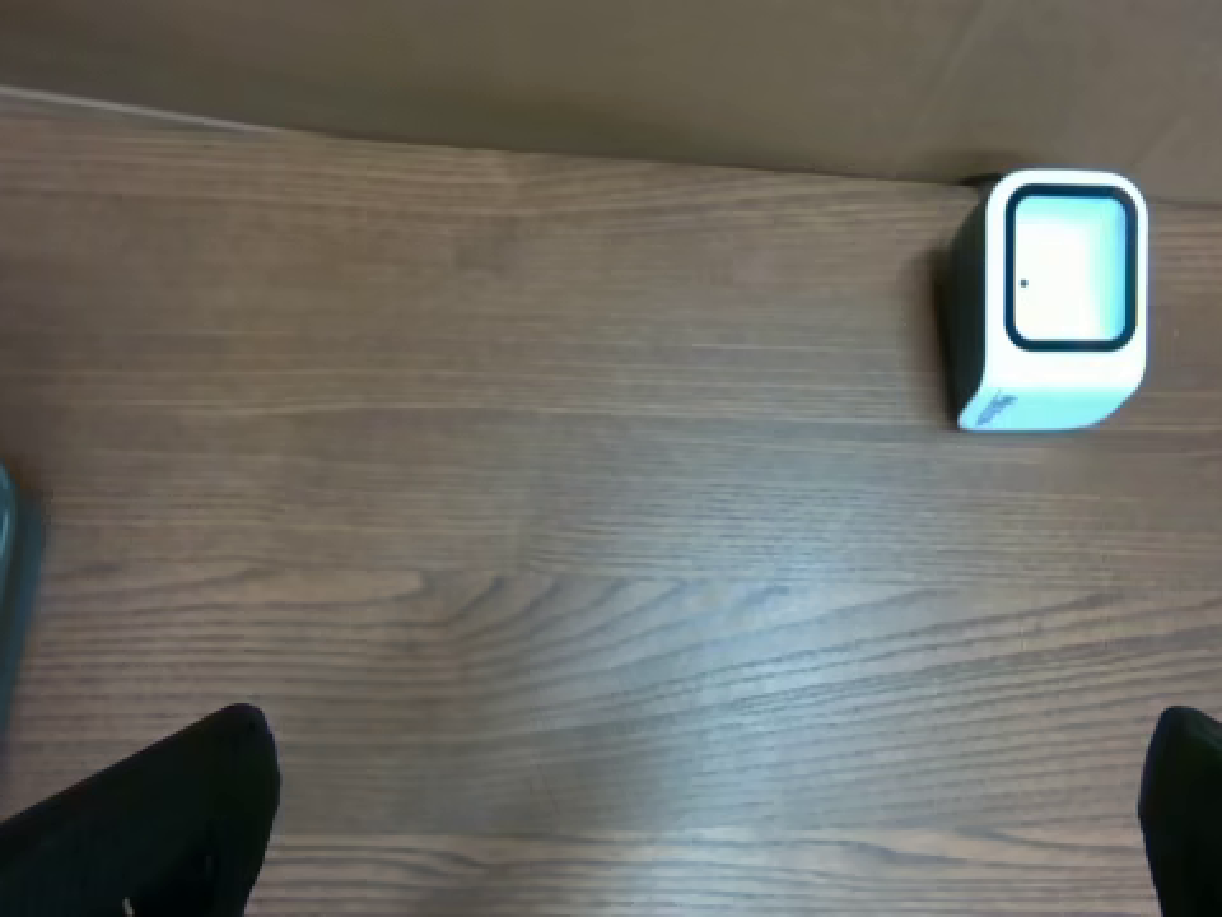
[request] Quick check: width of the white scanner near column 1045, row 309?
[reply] about 10.4 cm
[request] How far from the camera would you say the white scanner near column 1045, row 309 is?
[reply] about 41.9 cm
